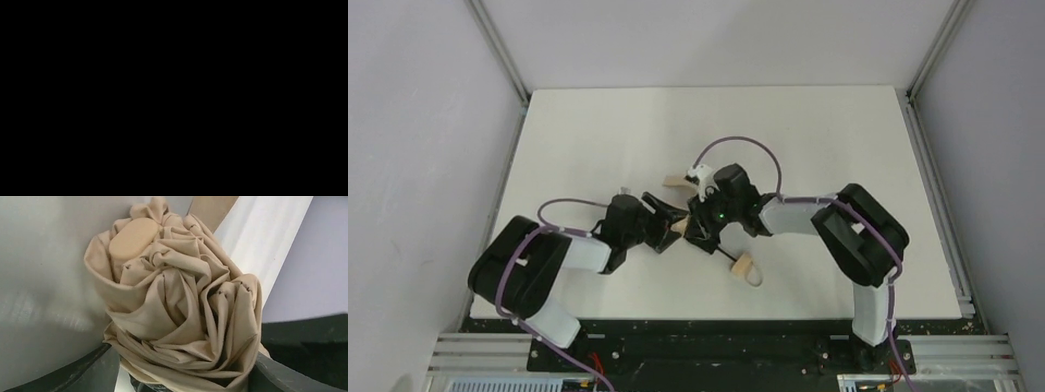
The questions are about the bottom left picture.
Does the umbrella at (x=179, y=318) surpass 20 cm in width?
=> No.
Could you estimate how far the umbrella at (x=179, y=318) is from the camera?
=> The camera is 10.9 cm from the umbrella at (x=179, y=318).
